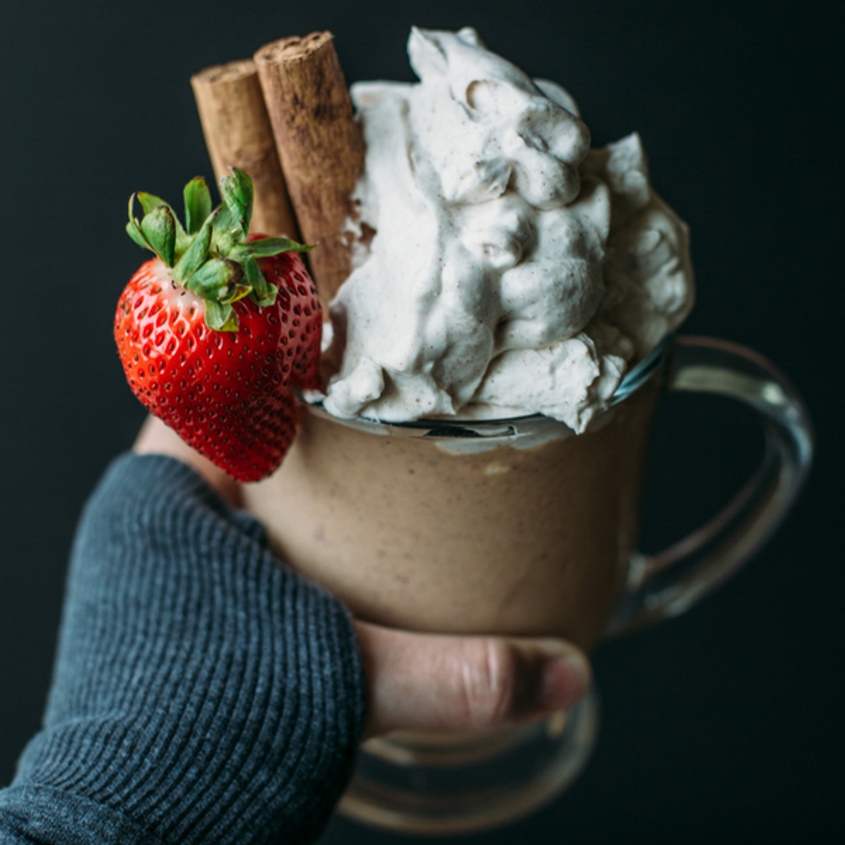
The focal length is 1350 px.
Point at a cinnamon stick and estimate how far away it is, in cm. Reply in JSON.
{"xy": [314, 145], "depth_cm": 28.9}
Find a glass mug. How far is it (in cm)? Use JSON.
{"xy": [516, 558], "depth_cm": 30.9}
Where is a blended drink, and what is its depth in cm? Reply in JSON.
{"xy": [478, 349], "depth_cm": 27.1}
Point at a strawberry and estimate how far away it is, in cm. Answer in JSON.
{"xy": [218, 327], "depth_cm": 25.9}
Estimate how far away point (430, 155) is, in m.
0.286
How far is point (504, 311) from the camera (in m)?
0.273
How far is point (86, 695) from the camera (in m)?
0.306
